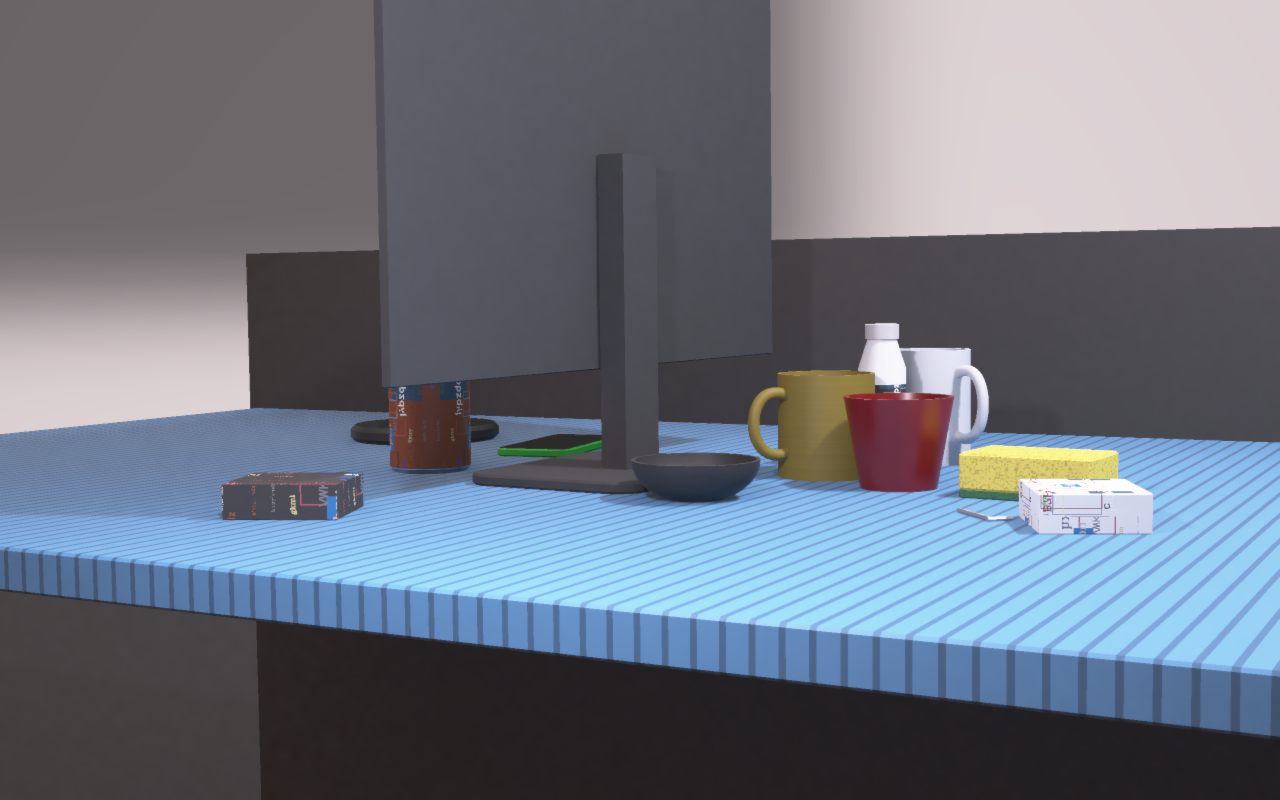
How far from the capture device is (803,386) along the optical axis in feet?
4.565

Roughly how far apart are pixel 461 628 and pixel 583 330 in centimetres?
52.3

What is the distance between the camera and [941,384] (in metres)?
1.497

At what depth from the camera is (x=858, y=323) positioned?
6.201ft

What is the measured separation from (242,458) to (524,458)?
0.286m

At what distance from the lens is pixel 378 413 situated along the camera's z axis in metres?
2.212

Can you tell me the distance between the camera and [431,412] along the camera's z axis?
1.474 m

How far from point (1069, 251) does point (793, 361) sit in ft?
1.137

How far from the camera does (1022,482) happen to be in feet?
3.776

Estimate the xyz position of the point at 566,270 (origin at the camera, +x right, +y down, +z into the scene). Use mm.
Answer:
(-61, -108, 1368)

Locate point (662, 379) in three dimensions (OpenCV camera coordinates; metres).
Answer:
(0.028, -0.025, 2.020)

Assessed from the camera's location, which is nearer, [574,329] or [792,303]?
[574,329]

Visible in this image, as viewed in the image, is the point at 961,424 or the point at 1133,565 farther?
the point at 961,424

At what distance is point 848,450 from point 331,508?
0.450 metres

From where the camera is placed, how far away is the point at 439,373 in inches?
48.28

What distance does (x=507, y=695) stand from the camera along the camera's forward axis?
2.164 m

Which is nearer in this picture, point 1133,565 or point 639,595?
point 639,595

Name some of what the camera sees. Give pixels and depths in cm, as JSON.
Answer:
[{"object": "mug", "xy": [811, 424], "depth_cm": 139.0}, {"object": "hex key", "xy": [984, 516], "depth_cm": 115.2}]
